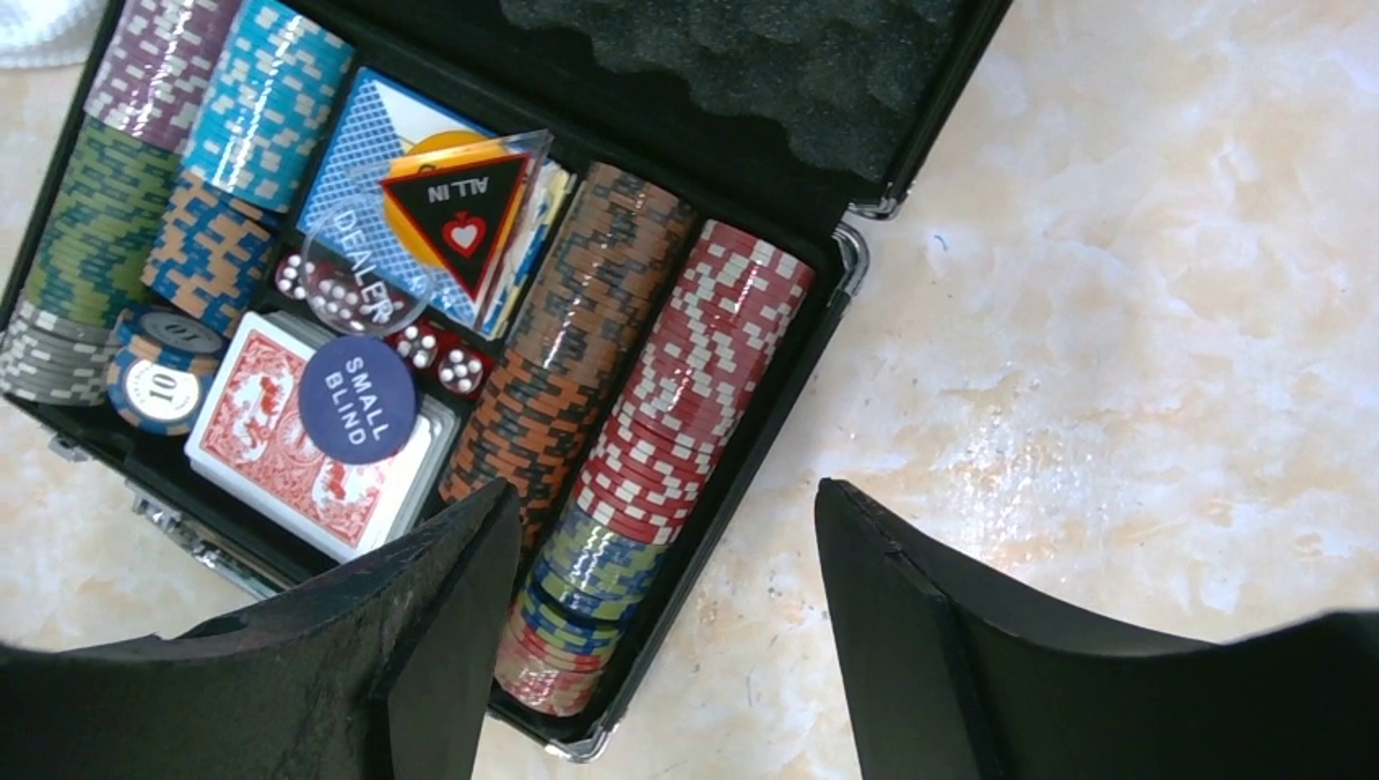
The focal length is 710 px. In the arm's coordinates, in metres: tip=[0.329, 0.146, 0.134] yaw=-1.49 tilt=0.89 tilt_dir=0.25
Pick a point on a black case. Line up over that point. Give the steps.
Black case: at (514, 77)
Spot straight below the gripper: (727, 458)
Gap right in the image ≈ -0.071 m
Gap up in the image ≈ 0.127 m
Image right, in the arm's axes = (cos(yaw), sin(yaw)) = (cos(-1.49), sin(-1.49)) = (0.081, -0.997)
Image up, in the arm's axes = (-sin(yaw), cos(yaw)) = (0.997, 0.081)
Move = gap right × image right + gap up × image up = -0.071 × (0.081, -0.997) + 0.127 × (0.997, 0.081) = (0.121, 0.081) m
New position = tip + move = (0.329, 0.146) + (0.121, 0.081) = (0.450, 0.227) m
Distance to move = √(0.121² + 0.081²) = 0.146 m
Lined up before the move (within 0.02 m)? 0.146 ≥ 0.02, so no
